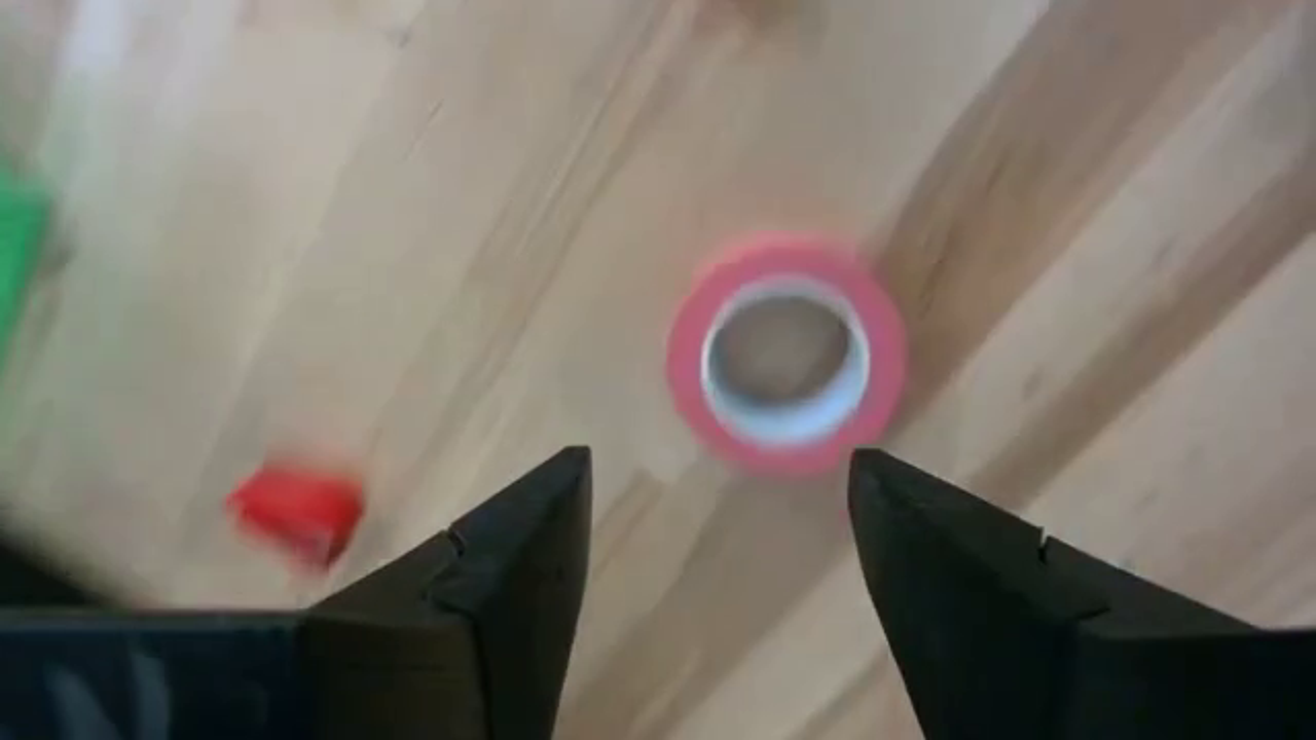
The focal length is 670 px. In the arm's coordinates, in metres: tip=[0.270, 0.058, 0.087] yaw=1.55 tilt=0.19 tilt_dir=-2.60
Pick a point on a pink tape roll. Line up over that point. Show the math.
Pink tape roll: pixel (788, 356)
Where the gripper would land: (728, 400)
Error right in the picture ≈ 0.018 m
Error up in the picture ≈ 0.008 m
Picture right, in the arm's axes = (cos(yaw), sin(yaw)) = (cos(1.55), sin(1.55)) = (0.021, 1.000)
Picture up, in the arm's axes = (-sin(yaw), cos(yaw)) = (-1.000, 0.021)
Move = error right · picture right + error up · picture up = 0.018 · (0.021, 1.000) + 0.008 · (-1.000, 0.021) = (-0.008, 0.018) m
Target = tip + move = (0.270, 0.058) + (-0.008, 0.018) = (0.262, 0.076) m
Length of the move = √((-0.008)² + 0.018²) = 0.01970 m
Lined up already (within 0.02 m)? 0.01970 < 0.02, so yes
